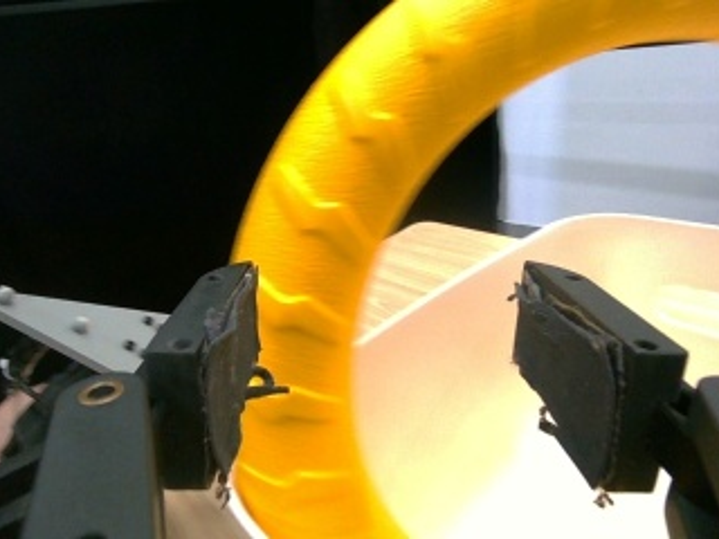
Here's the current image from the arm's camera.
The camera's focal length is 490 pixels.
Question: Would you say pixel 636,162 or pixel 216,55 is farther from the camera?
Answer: pixel 636,162

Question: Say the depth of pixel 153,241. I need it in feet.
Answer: about 3.9 ft

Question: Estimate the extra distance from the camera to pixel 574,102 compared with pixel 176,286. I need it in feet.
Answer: about 1.2 ft

